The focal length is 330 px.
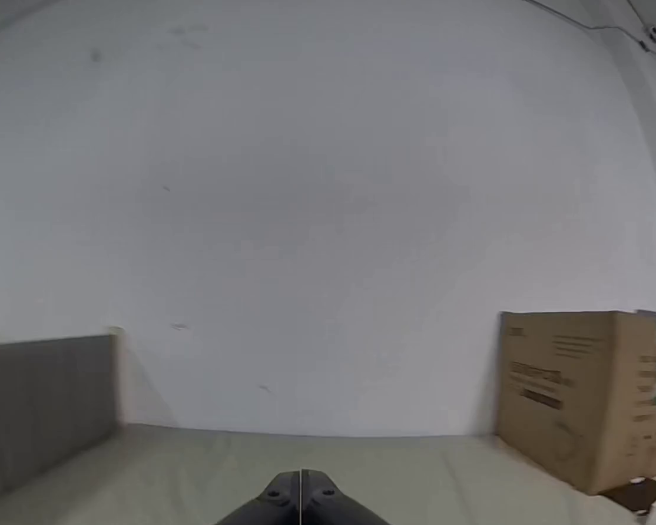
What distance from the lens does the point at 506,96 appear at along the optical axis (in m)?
1.448

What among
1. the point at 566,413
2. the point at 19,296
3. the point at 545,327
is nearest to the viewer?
the point at 566,413

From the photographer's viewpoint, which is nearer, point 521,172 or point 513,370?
point 513,370

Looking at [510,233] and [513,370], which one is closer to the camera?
[513,370]

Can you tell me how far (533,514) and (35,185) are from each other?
7.440 feet

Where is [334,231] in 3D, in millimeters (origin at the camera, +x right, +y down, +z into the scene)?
(26, -119, 1269)

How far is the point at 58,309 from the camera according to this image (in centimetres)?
113.2

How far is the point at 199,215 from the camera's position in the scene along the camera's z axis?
4.086 feet

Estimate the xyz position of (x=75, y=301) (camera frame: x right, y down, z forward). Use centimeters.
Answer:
(-106.1, 11.5, 114.6)

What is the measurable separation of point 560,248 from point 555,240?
0.047m

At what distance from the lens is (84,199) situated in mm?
1225

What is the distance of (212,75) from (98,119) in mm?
582

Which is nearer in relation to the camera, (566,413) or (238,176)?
(566,413)

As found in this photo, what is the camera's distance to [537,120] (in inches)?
56.66

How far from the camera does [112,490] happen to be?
1.797ft

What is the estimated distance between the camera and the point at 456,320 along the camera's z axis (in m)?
1.244

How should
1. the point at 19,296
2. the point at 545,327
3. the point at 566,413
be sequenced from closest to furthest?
1. the point at 566,413
2. the point at 545,327
3. the point at 19,296

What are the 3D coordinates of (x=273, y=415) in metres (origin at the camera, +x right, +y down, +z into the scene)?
(-0.199, 0.560, 1.133)

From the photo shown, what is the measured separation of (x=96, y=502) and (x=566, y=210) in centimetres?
203.7

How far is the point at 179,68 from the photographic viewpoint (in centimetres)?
136.3

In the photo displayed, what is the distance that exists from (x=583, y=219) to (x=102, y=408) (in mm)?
2227

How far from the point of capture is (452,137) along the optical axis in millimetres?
1377

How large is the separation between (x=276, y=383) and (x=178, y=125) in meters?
1.159
